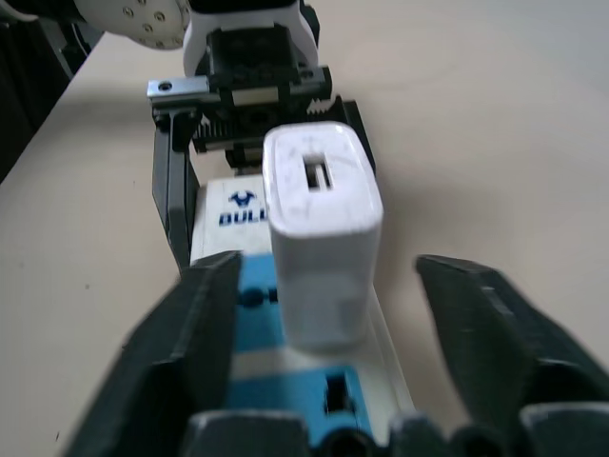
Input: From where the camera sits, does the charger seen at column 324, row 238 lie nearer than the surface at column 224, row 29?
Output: yes
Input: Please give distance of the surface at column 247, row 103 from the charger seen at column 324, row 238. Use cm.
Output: 9.6
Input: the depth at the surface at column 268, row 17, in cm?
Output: 16.3
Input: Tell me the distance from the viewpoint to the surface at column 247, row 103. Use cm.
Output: 15.4
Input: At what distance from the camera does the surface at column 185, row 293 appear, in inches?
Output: 3.0
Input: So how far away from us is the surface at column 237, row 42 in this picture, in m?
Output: 0.156
